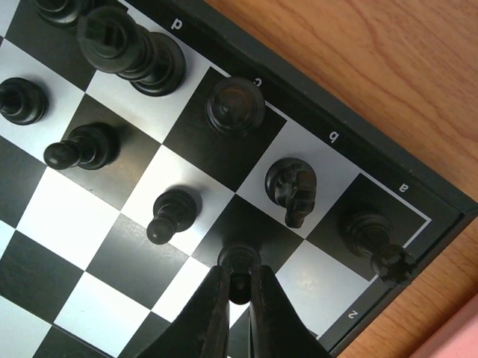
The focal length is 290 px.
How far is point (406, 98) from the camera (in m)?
0.11
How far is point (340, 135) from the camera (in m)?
0.10
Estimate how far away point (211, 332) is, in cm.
5.8
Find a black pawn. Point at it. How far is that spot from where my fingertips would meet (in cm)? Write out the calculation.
Where the fingertips would meet: pixel (242, 282), depth ~ 9.5 cm
Black pawn: pixel (24, 101), depth ~ 9.4 cm
Ahead = object depth - fingertip depth = 9.4 - 9.5 = -0.1 cm
Right of the fingertips ~ -7.1 cm
Down from the fingertips ~ -5.9 cm
Total distance = sqrt(ahead**2 + right**2 + down**2) = sqrt((-0.1)**2 + (-7.1)**2 + (-5.9)**2) = 9.2 cm
